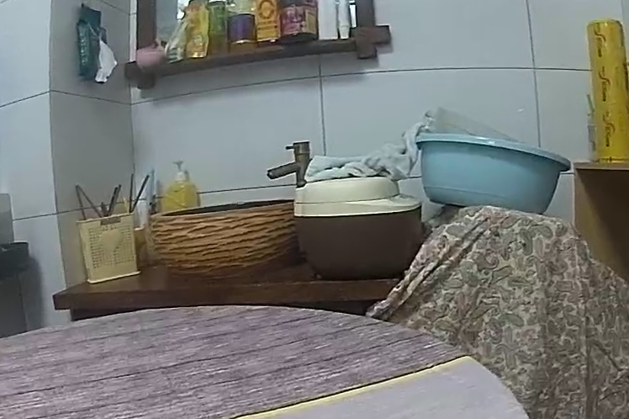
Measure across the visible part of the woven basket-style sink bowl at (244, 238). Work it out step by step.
Actual size ≈ 14.0 cm
Edge pixels: (220, 206), (228, 274)
Size in the image = √((228 − 220)² + (274 − 206)²) = 68 px
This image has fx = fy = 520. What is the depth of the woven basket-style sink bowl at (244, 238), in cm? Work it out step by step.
Depth = focal length × actual size / size in the image = 520 × 14.0 / 68 = 107.1 cm
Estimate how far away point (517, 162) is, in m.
0.971
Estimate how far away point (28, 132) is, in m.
1.035
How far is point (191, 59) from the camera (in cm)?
127.5
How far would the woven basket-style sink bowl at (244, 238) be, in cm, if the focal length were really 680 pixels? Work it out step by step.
Depth = focal length × actual size / size in the image = 680 × 14.0 / 68 = 140.0 cm
